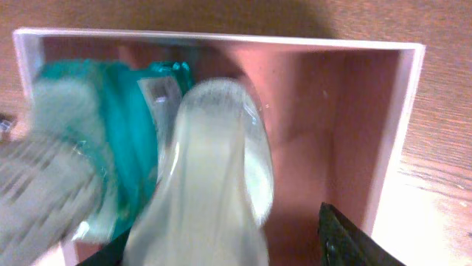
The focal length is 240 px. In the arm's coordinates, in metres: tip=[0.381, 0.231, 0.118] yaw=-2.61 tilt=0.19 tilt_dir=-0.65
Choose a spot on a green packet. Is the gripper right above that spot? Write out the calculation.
Green packet: pixel (138, 94)
Where the gripper would land: (245, 136)
Error right in the picture ≈ -0.046 m
Error up in the picture ≈ 0.047 m
Picture right, in the arm's axes = (cos(yaw), sin(yaw)) = (cos(-2.61), sin(-2.61)) = (-0.862, -0.507)
Picture up, in the arm's axes = (-sin(yaw), cos(yaw)) = (0.507, -0.862)
Move = error right · picture right + error up · picture up = -0.046 · (-0.862, -0.507) + 0.047 · (0.507, -0.862) = (0.063, -0.017) m
Goal = tip + move = (0.381, 0.231) + (0.063, -0.017) = (0.444, 0.214) m
Length of the move = √(0.063² + (-0.017)²) = 0.065 m
Lined up (within 0.02 m)? 0.065 ≥ 0.02, so no
